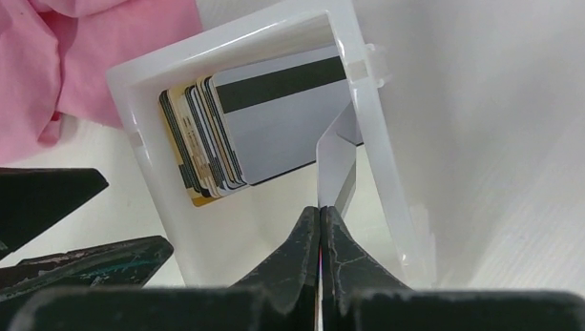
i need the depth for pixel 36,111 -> The camera is 29.0 cm from pixel 36,111.
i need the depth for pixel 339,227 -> The camera is 11.7 cm from pixel 339,227.
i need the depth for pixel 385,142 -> The camera is 16.5 cm from pixel 385,142.
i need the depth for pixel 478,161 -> The camera is 23.0 cm from pixel 478,161.
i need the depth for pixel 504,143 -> The camera is 22.3 cm from pixel 504,143.
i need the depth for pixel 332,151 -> The camera is 15.5 cm from pixel 332,151.
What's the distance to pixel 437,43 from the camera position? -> The camera is 22.1 cm from pixel 437,43.
